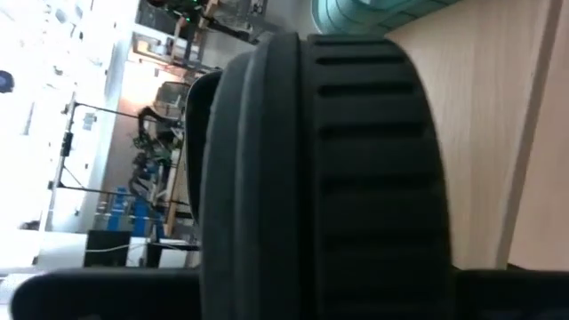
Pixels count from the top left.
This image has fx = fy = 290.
Q: fingertip offset to the teal slide near [354, 17] in gripper frame?
[A] right 51 millimetres / up 91 millimetres / forward 196 millimetres [B] left 51 millimetres / down 91 millimetres / forward 196 millimetres [C] left 51 millimetres / up 91 millimetres / forward 196 millimetres [D] right 51 millimetres / down 91 millimetres / forward 196 millimetres
[A]
